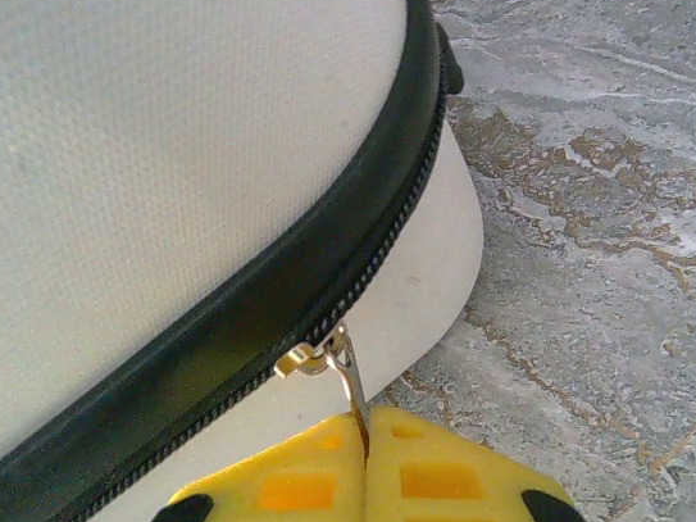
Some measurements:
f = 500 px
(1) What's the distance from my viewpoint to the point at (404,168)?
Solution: Around 0.077 meters
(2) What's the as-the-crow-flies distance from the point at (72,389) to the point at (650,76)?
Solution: Around 0.205 meters
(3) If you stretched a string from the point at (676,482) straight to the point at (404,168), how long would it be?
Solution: Around 0.122 meters
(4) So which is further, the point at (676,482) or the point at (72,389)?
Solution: The point at (676,482)
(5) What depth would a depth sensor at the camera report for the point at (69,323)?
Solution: Around 0.062 meters
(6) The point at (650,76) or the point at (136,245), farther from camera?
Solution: The point at (650,76)
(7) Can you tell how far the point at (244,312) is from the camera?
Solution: Around 0.068 meters
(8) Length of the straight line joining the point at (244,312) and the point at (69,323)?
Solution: Around 0.021 meters
